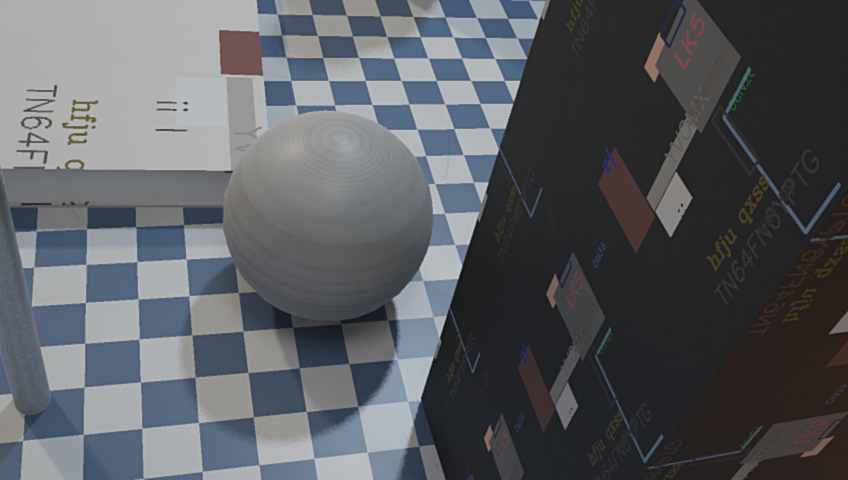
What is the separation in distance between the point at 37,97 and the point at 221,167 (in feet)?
0.20

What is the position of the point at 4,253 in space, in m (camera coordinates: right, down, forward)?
(-0.084, 0.003, 0.183)

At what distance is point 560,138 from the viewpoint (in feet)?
0.51

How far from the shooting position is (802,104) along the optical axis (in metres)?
0.10

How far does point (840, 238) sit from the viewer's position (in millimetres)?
102

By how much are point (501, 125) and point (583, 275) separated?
0.19 meters

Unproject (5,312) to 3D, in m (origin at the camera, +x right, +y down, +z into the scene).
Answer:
(-0.090, 0.016, 0.195)

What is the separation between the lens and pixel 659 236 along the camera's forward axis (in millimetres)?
129

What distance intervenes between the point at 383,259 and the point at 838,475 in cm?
11.3

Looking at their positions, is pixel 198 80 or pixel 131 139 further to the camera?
pixel 198 80

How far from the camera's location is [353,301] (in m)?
0.23

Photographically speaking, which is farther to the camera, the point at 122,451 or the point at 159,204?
the point at 159,204

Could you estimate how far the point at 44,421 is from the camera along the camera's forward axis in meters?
0.23

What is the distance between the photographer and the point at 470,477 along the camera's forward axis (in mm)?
214

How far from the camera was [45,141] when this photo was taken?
0.875 ft

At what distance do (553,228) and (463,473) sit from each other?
0.08m

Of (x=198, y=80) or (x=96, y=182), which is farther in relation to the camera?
(x=198, y=80)

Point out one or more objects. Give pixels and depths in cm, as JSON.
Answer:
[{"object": "ball", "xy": [328, 215], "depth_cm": 22.0}]
